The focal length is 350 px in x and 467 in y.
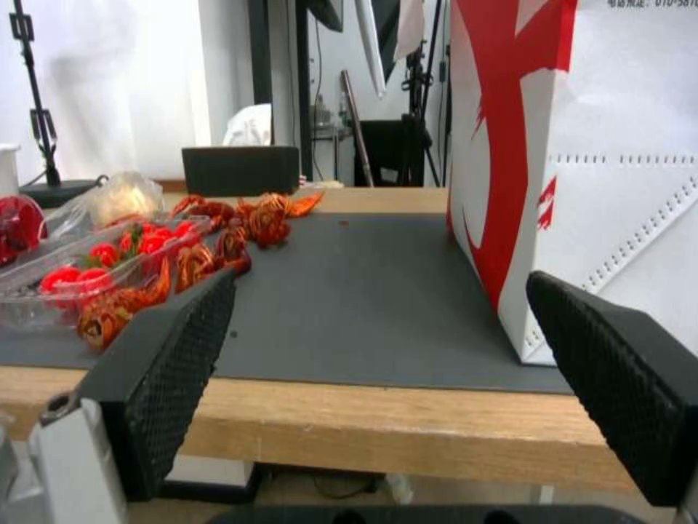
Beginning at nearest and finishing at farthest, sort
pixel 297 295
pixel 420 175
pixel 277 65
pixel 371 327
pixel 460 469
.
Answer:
pixel 460 469 → pixel 371 327 → pixel 297 295 → pixel 277 65 → pixel 420 175

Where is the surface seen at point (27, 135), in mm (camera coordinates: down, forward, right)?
(-251, 906, -835)

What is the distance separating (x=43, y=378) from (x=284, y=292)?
172 millimetres

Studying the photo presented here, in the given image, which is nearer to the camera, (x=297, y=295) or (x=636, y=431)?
(x=636, y=431)

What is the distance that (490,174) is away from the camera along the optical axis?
0.265m

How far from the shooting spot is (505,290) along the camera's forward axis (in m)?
0.244

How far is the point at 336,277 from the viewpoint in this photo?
0.353 meters

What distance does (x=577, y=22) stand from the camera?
6.99 inches

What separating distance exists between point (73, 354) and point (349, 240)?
0.975 ft

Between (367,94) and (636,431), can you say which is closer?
(636,431)

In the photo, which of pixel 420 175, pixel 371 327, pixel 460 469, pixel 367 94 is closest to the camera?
pixel 460 469

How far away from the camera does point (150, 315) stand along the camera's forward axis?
0.289 feet

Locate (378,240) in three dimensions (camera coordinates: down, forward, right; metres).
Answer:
(-0.022, 0.457, 0.037)

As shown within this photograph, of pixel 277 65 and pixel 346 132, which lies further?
pixel 346 132

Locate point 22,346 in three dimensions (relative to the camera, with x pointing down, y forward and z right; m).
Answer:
(0.044, 0.249, -0.233)

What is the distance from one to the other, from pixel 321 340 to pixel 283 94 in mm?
1054

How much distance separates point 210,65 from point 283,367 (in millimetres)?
818

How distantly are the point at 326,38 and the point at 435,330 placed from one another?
2.635 metres

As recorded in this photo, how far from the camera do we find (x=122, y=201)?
1.628 feet

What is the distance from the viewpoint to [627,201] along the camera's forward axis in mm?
196

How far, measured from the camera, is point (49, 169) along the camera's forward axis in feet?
2.445

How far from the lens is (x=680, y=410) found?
6.7cm

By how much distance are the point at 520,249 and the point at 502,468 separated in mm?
100
